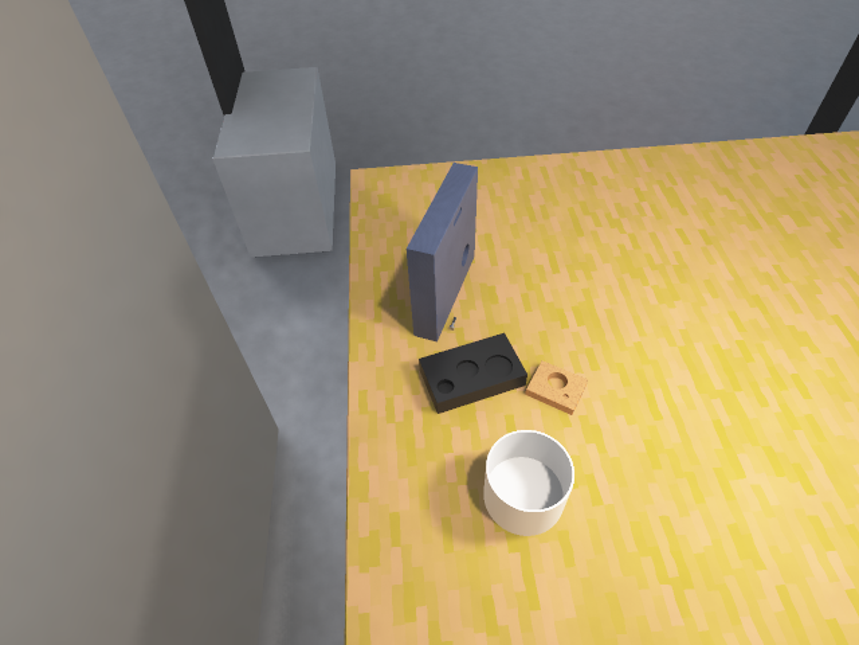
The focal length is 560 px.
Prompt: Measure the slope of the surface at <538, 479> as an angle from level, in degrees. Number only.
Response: 0

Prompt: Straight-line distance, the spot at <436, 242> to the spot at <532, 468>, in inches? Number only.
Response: 11

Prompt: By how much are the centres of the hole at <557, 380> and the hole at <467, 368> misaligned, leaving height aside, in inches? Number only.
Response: 4

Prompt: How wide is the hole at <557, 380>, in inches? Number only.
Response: 1

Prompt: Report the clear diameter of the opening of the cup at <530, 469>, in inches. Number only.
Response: 3

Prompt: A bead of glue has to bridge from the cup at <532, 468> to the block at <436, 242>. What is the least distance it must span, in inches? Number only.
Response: 8

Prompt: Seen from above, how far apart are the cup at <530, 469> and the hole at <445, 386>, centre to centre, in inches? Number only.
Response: 6

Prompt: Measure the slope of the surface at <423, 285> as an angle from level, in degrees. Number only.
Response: 90

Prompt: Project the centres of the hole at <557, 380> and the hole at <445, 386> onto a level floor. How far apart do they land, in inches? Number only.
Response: 6

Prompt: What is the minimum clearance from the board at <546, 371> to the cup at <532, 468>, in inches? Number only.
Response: 3

